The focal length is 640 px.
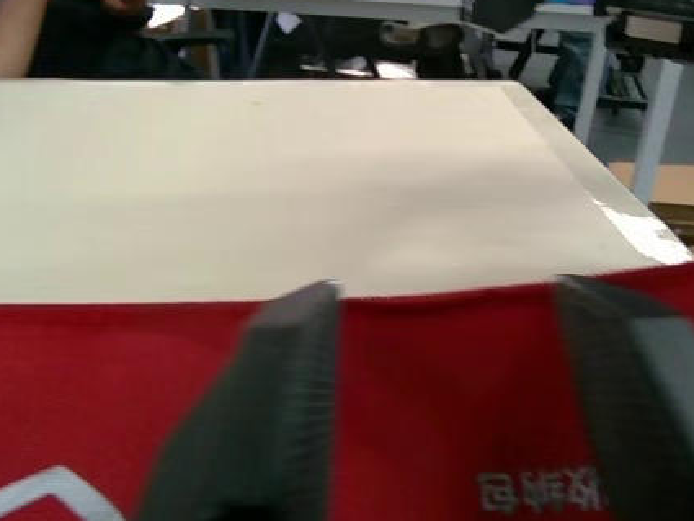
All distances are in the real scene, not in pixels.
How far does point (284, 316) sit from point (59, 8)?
94.2cm

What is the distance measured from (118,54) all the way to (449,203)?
2.381 ft

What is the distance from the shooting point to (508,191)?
0.359 meters

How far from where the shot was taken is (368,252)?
30.0cm

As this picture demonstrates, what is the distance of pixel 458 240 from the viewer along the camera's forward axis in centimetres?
31.1

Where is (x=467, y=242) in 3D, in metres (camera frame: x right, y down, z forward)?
(0.059, -0.009, 0.310)

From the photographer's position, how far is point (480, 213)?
1.098 ft

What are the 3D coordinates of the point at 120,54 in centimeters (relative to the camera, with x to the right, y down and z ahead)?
(-31.7, -29.0, 91.1)

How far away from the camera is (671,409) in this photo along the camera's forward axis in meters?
0.061

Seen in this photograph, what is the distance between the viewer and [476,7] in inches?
8.36

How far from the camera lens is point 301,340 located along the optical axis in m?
0.075

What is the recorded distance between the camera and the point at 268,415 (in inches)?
2.54

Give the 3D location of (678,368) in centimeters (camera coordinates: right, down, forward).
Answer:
(3.5, 1.1, 6.6)

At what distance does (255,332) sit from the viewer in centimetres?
7.9
